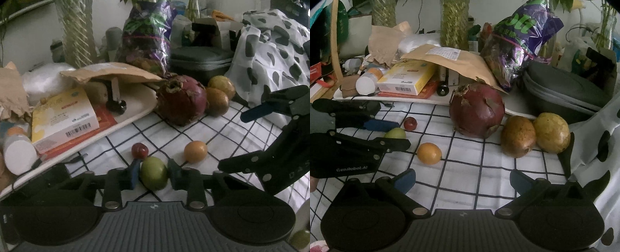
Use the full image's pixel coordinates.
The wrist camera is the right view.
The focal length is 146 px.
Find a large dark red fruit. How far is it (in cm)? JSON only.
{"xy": [477, 110], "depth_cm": 16.9}
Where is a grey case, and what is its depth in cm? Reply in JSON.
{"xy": [561, 87], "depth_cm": 17.7}
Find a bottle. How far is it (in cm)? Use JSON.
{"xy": [366, 82], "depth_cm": 25.0}
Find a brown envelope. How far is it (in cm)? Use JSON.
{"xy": [445, 56], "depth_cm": 22.9}
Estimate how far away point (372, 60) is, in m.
0.251
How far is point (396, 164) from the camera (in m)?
0.181
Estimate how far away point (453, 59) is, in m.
0.231
